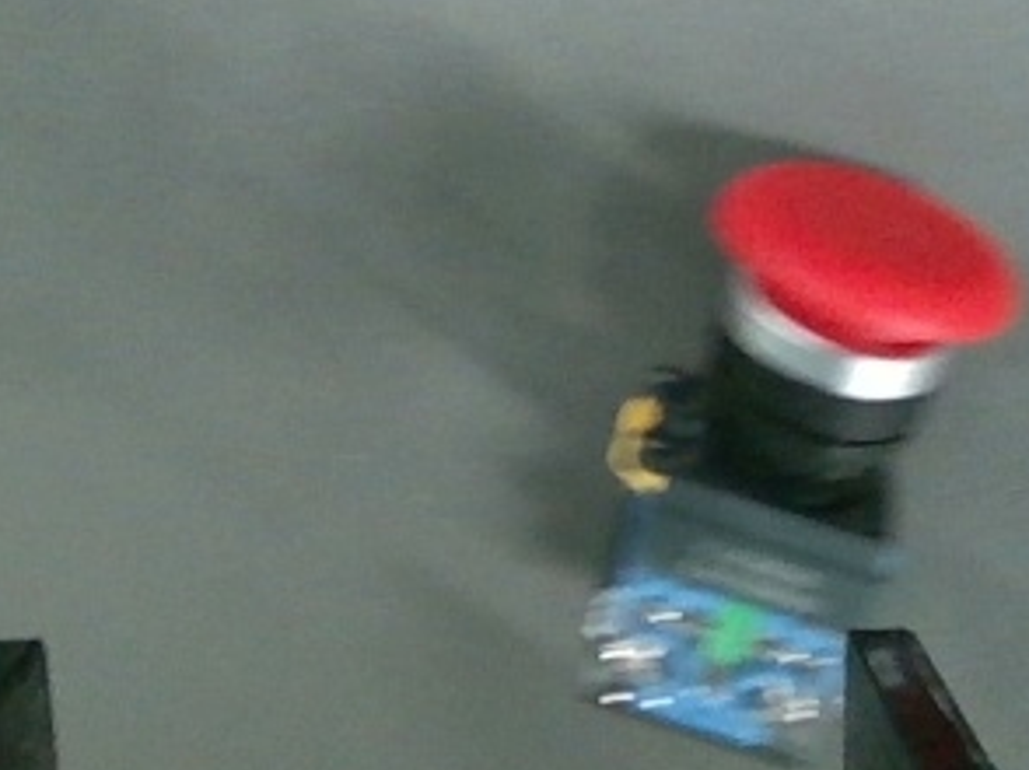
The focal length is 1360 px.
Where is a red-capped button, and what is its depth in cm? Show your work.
Location: (852, 250)
Endpoints: (725, 190), (1003, 329)
Apparent size = √((1003 - 725)² + (329 - 190)²) = 311 px
Real size ≈ 3.9 cm
Distance from the camera = focal length · real size / apparent size = 1360 · 3.9 / 311 = 17.1 cm
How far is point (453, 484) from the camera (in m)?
0.211
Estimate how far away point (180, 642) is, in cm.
23.1
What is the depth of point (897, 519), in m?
0.198
